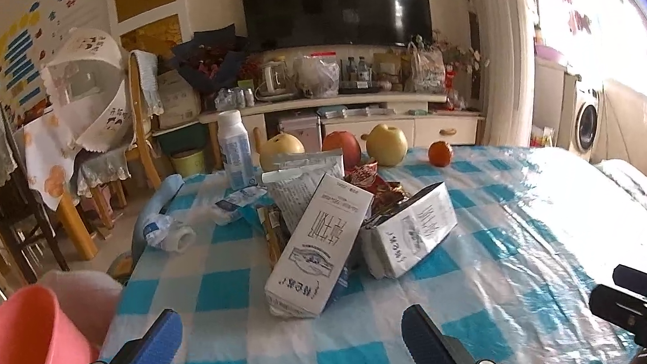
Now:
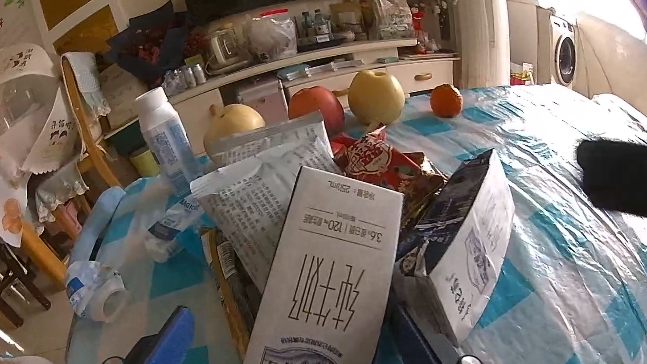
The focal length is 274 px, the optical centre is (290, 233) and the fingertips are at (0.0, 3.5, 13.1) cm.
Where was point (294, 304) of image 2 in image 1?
[311, 230]
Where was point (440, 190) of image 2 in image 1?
[401, 200]
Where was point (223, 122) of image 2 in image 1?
[277, 144]
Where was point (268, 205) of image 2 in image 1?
[303, 192]
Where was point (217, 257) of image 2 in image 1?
[268, 218]
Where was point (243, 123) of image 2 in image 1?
[290, 147]
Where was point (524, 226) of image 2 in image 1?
[465, 236]
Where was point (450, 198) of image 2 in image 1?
[403, 203]
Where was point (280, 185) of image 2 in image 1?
[312, 184]
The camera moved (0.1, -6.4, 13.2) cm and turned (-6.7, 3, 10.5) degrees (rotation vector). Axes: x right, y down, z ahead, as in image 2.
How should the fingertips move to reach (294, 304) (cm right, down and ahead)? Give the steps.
In image 1: (311, 230)
Lens distortion: small
Without the rotation = (311, 230) rotated by (6.7, -3, -10.5) degrees = (293, 195)
Shift in y = 195 − 304 = -109 px
Pixels from centre = 195 − 233 = -38 px
Depth = (focal length × move down − pixels from centre × move ahead) / shift = (274 × (-6.4) − (-38) × 13.2) / (-109) = (-1753.6 − (-501.6)) / (-109) = -1252 / (-109) = 11.5 cm
Right of the camera = (x − centre x) × depth / focal length = (294 − 290) × 11.5 / 274 = 0.2 cm
Down from the camera = (y − centre y) × depth / focal length = (304 − 233) × 11.5 / 274 = 3.0 cm
Offset = (right, down, depth) − fingertips = (0.2, 3.0, 11.5) − (0.0, 3.5, 13.1) = (0.2, -0.5, -1.6) cm
Between the fingers? yes
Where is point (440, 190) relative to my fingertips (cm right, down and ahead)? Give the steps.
In image 1: (401, 200)
Lens distortion: too large to triangulate
Estimated depth ≈ 16.0 cm
Right of the camera ≈ 9.9 cm
Down from the camera ≈ -2.9 cm
Offset = (right, down, depth) − fingertips = (9.9, -2.9, 16.0) − (0.0, 3.5, 13.1) = (9.9, -6.4, 2.9) cm
Between the fingers? no
